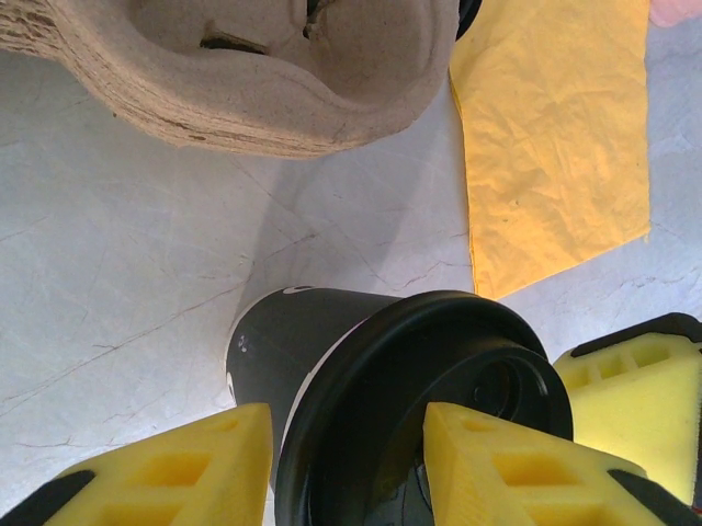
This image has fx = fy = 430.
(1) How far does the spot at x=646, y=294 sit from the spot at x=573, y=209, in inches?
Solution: roughly 5.5 inches
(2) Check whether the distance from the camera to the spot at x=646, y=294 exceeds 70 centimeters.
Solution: no
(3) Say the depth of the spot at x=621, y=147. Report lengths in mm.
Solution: roughly 323 millimeters
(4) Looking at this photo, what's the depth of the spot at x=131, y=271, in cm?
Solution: roughly 16.9 centimeters
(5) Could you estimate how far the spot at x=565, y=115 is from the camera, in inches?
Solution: roughly 11.2 inches
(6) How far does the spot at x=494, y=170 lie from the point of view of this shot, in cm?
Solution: roughly 25.7 centimeters
